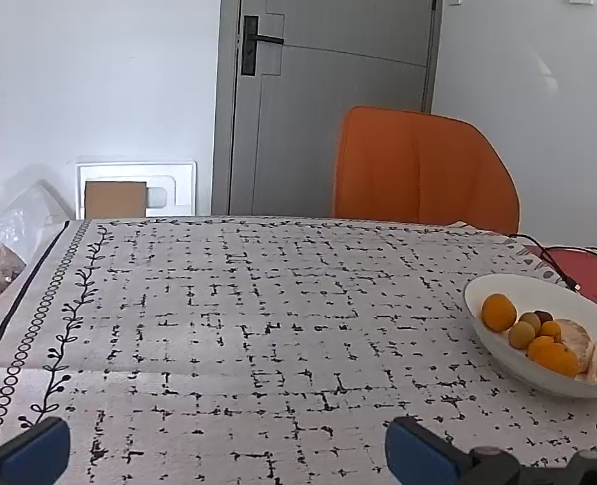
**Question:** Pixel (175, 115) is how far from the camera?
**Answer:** 173.9 cm

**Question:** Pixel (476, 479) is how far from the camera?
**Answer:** 7.9 cm

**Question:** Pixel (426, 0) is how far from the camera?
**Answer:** 177.9 cm

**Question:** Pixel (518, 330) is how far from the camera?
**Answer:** 42.4 cm

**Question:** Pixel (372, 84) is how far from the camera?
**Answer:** 186.5 cm

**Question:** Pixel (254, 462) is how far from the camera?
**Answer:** 27.1 cm

